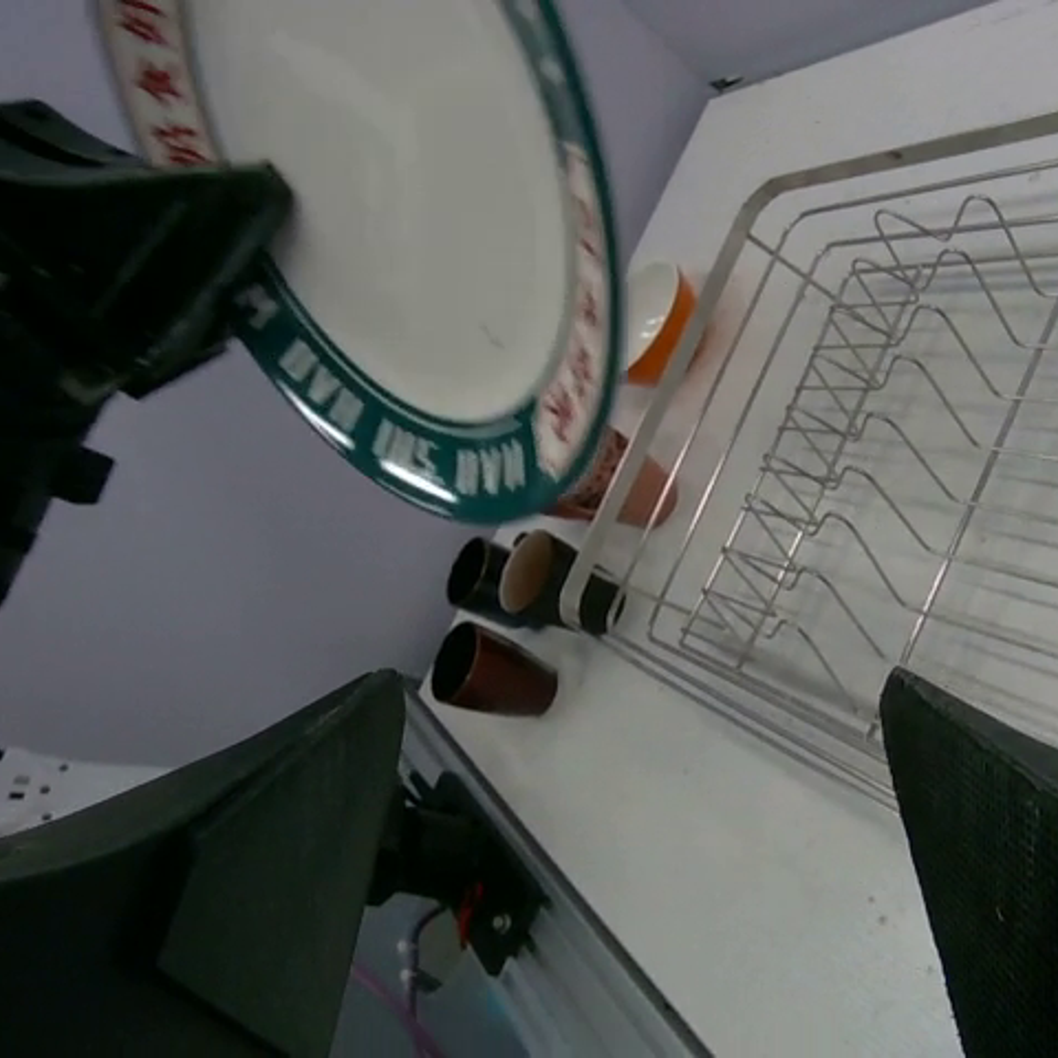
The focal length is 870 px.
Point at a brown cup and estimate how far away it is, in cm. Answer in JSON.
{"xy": [483, 673], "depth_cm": 64.5}
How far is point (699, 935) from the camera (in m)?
0.493
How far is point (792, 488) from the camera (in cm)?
53.9
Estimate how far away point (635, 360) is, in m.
0.713
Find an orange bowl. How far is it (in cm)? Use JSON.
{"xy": [660, 292], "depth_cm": 75.9}
